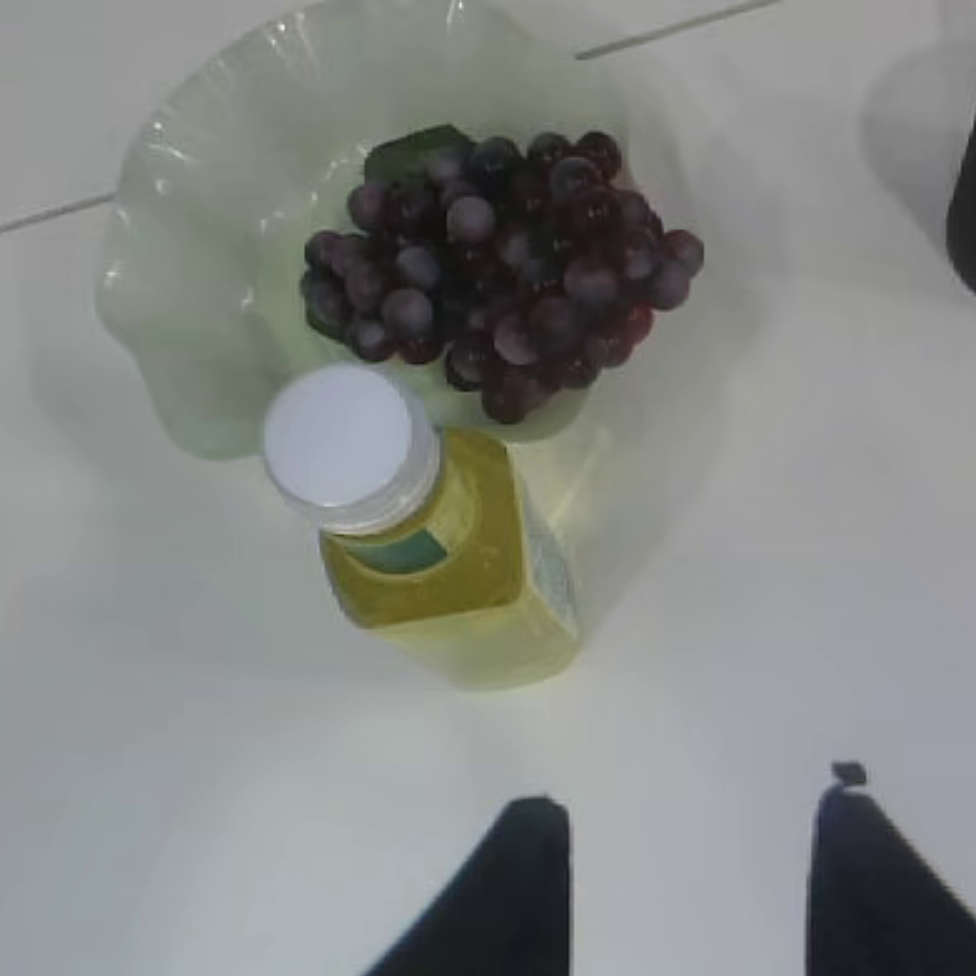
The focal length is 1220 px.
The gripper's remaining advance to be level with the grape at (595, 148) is 39 cm.
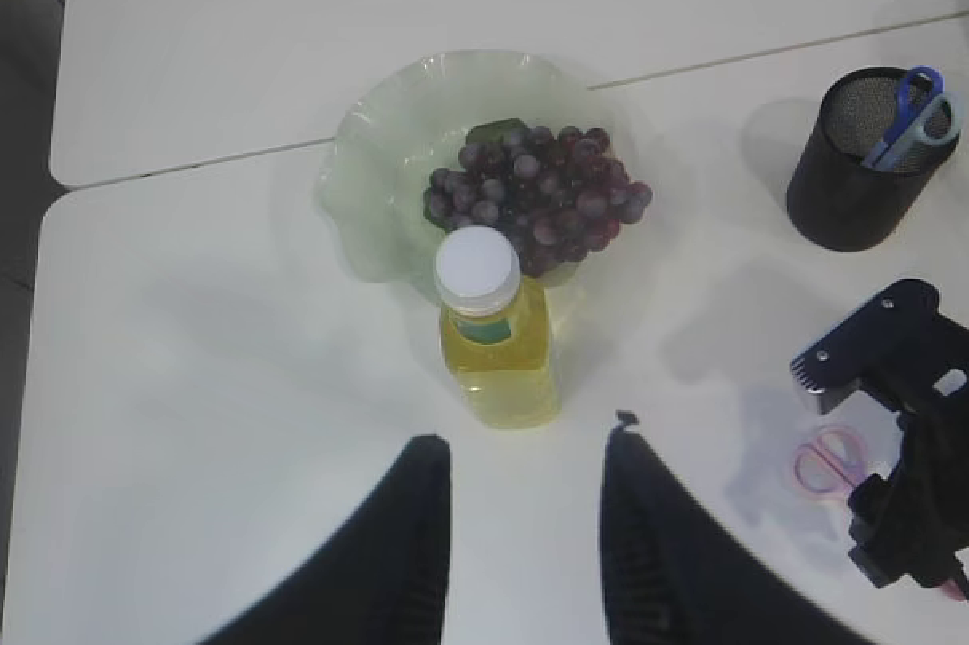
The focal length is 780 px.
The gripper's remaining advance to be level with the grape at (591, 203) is 38 cm.
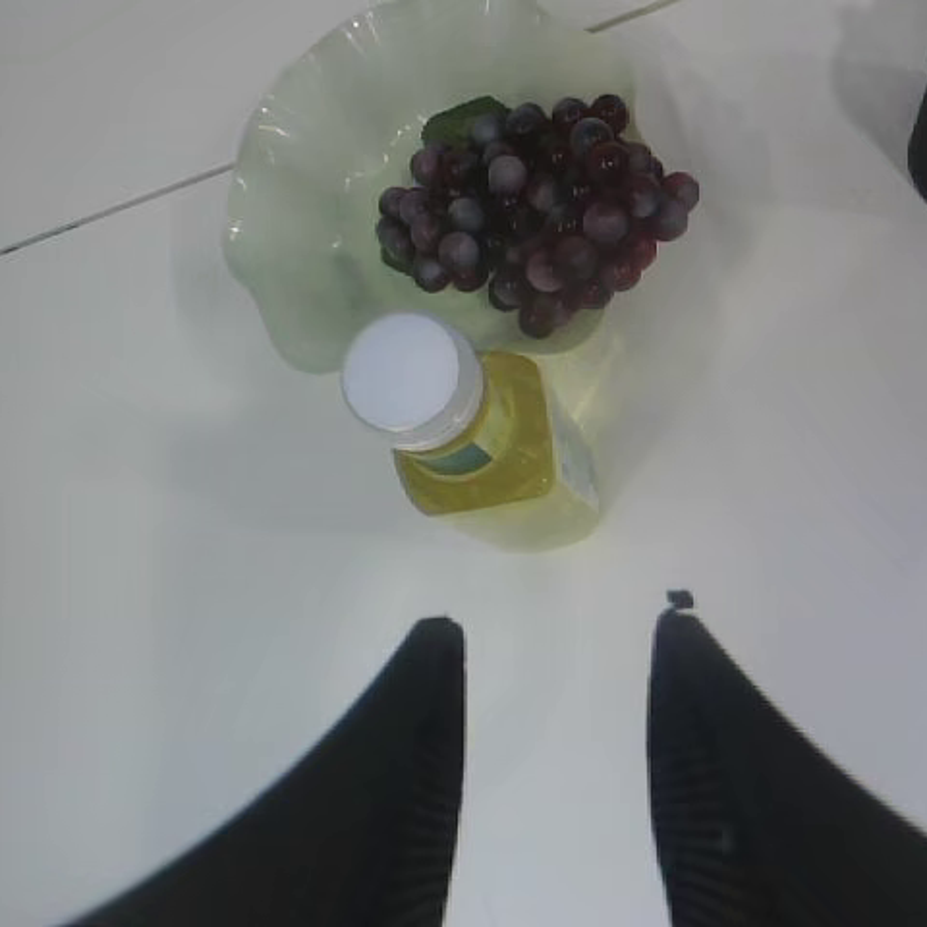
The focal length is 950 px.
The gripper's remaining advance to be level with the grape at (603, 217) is 30 cm.
